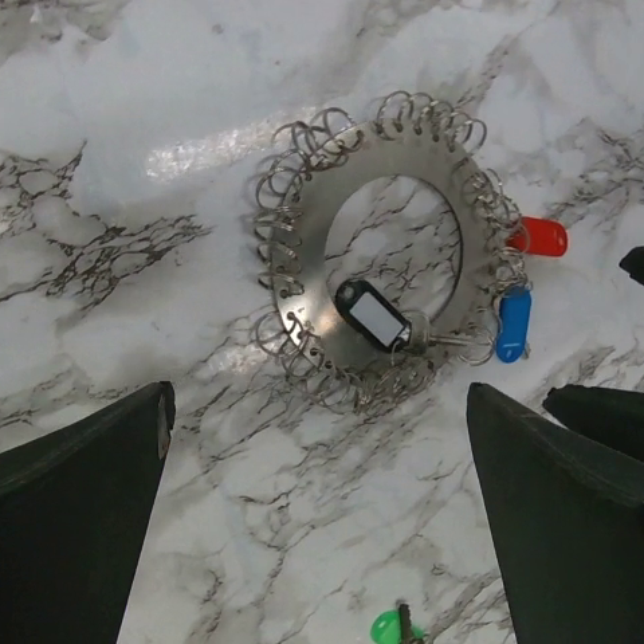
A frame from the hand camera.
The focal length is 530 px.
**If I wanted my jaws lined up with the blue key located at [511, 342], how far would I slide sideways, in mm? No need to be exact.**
113 right

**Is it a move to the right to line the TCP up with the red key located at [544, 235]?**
yep

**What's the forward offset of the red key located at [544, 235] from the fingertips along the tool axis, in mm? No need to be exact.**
165

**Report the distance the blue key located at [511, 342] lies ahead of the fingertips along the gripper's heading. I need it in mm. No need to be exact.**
121

